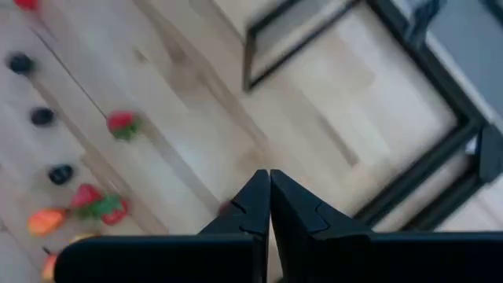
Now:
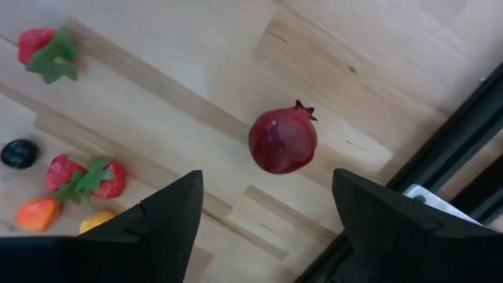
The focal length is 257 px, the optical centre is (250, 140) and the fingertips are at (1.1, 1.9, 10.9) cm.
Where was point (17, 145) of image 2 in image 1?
[64, 168]
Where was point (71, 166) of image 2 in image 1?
[94, 193]
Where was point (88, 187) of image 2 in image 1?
[103, 211]
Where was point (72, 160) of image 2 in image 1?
[94, 190]
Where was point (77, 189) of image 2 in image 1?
[93, 210]
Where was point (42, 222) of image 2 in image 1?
[45, 228]
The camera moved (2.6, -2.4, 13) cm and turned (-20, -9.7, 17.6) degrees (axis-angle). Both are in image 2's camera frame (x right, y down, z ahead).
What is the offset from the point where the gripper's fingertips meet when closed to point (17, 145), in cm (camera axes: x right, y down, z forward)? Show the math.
Same point in image 1: (64, 168)
Lens distortion: small
With the camera's turn undone = (64, 168) rotated by (20, 9.7, -17.6) degrees = (127, 124)
Disparity in x = 127 − 17 = 110 px
Pixels from centre = 127 − 250 = -123 px
Depth = (focal length × move right − pixels from centre × move ahead) ÷ disparity = (257 × 2.6 − (-123) × 13) ÷ 110 = (668.2 − (-1599)) ÷ 110 = 2267.2 ÷ 110 = 20.6 cm
Right of the camera ≈ -18.9 cm
Down from the camera ≈ 0.4 cm
Offset = (right, down, depth) − fingertips = (-18.9, 0.4, 20.6) − (1.1, 1.9, 10.9) = (-20.0, -1.5, 9.7) cm
If I closed now, would that point be between the fingertips? no
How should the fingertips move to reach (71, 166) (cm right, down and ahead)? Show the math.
Same point in image 1: (94, 193)
Lens distortion: small
With the camera's turn undone = (94, 193) rotated by (20, 9.7, -17.6) degrees = (160, 137)
Disparity in x = 160 − 71 = 89 px
Pixels from centre = 160 − 250 = -90 px
Depth = (focal length × move right − pixels from centre × move ahead) ÷ disparity = (257 × 2.6 − (-90) × 13) ÷ 89 = (668.2 − (-1170)) ÷ 89 = 1838.2 ÷ 89 = 20.7 cm
Right of the camera = (x − centre x) × depth ÷ focal length = (71 − 250) × 20.7 ÷ 257 = -14.4 cm
Down from the camera = (y − centre y) × depth ÷ focal length = (166 − 140) × 20.7 ÷ 257 = 2.1 cm
Offset = (right, down, depth) − fingertips = (-14.4, 2.1, 20.7) − (1.1, 1.9, 10.9) = (-15.5, 0.2, 9.8) cm
If I closed now, would that point be between the fingertips? no
